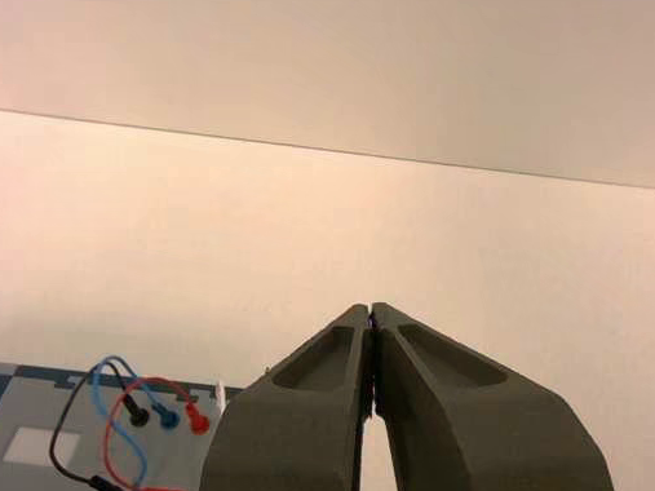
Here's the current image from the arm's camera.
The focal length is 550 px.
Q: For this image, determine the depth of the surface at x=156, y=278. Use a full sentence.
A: The surface at x=156, y=278 is at a depth of 59.6 cm.
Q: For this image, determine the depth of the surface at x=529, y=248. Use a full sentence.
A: The surface at x=529, y=248 is at a depth of 59.5 cm.
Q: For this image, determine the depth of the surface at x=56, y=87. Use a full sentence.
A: The surface at x=56, y=87 is at a depth of 76.2 cm.
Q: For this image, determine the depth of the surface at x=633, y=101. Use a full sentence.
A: The surface at x=633, y=101 is at a depth of 57.8 cm.
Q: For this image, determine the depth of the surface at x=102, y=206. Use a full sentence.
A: The surface at x=102, y=206 is at a depth of 67.3 cm.
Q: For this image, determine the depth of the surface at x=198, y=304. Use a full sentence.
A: The surface at x=198, y=304 is at a depth of 57.1 cm.
